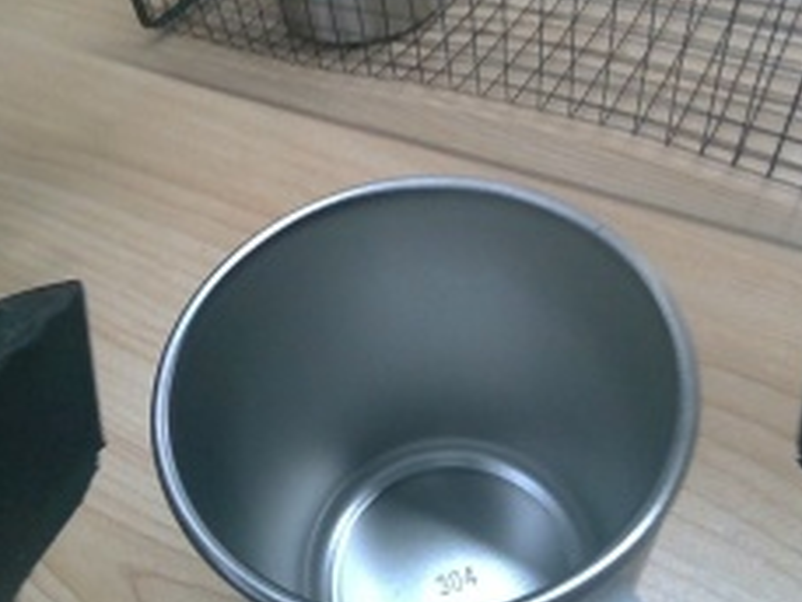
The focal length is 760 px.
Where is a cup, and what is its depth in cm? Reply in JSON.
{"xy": [425, 432], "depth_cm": 19.7}
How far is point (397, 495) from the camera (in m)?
0.202
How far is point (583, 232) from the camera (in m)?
0.137
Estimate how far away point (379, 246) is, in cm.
15.9
